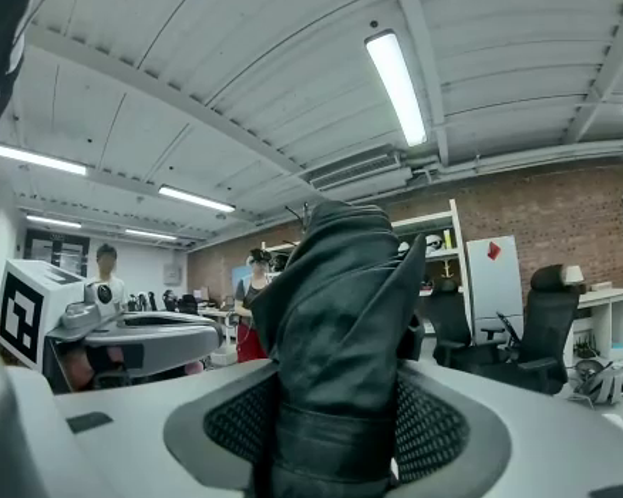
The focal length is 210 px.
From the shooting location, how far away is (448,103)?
1.771 m

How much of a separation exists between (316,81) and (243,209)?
11.093 ft

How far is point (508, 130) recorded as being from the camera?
6.277 feet

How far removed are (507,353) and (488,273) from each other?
878mm

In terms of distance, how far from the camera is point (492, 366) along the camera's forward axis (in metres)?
1.135

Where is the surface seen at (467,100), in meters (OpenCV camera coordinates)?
(1.588, -1.607, 1.670)

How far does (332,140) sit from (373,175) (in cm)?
74.7

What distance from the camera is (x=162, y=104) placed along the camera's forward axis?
5.218 feet

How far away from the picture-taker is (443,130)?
193.2cm

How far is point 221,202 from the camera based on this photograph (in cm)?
343.5

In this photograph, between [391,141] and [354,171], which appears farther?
[354,171]

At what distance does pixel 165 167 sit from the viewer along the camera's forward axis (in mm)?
2840

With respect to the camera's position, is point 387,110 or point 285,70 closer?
point 285,70

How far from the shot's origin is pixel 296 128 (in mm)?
2346

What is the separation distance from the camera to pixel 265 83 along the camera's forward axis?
1.717 meters

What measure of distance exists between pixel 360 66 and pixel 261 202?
126.25 inches

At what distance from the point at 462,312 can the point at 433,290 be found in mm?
433

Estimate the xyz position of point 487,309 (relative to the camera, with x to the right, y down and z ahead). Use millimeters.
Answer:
(1858, 645, 1805)

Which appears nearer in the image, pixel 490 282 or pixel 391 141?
pixel 490 282

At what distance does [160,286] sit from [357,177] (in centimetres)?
606.8

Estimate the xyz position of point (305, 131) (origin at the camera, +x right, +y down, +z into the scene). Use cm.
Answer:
(-9.9, -138.9, 240.0)
